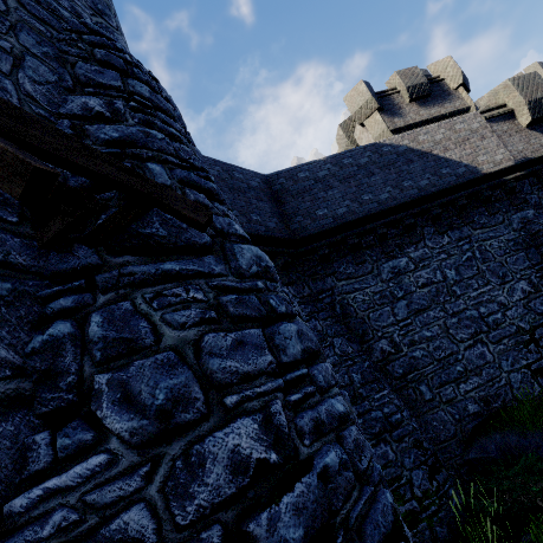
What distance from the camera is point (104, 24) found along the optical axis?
649 cm

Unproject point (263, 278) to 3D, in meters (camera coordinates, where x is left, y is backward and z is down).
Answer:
(0.07, -4.27, 0.08)

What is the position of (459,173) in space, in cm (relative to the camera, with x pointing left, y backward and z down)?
(-634, -1209, -331)

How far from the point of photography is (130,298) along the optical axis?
323cm

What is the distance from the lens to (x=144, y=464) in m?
2.45

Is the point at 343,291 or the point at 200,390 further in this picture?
the point at 343,291

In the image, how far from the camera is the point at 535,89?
1262 cm

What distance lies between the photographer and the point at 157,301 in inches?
126

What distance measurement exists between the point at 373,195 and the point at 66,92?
9.15 m

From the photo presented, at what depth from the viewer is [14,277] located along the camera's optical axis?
3.02 m

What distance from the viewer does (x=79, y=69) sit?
494 centimetres

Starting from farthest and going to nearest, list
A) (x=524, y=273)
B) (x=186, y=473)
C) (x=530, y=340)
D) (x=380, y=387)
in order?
(x=524, y=273)
(x=530, y=340)
(x=380, y=387)
(x=186, y=473)

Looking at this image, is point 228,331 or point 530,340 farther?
point 530,340

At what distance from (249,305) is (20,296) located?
1.76 m

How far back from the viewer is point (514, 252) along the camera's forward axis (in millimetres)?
11479

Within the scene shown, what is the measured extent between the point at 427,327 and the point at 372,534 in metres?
8.44

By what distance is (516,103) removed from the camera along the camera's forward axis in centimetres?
1279

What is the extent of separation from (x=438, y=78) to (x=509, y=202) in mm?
10870

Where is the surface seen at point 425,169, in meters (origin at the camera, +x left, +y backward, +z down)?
(-5.19, -12.18, -3.42)

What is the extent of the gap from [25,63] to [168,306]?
3.32 metres

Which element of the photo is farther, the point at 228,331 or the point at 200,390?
the point at 228,331

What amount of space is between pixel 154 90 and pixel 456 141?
1073cm

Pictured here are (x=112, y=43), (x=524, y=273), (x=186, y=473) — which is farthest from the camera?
(x=524, y=273)
